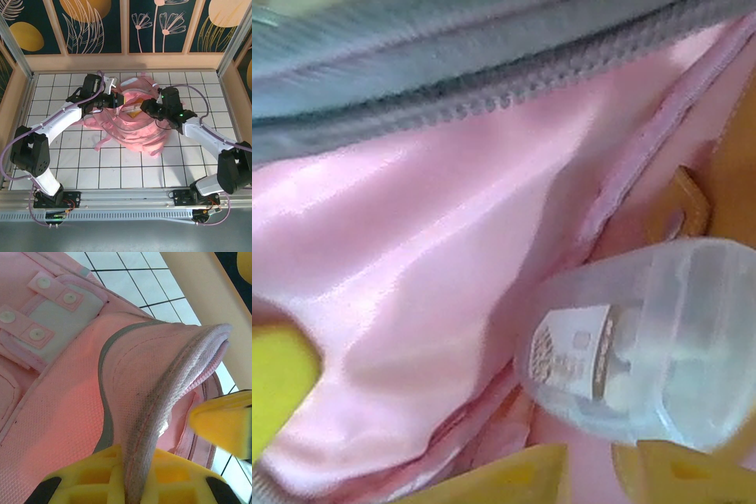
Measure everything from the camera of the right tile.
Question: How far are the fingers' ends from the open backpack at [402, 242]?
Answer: 7 cm

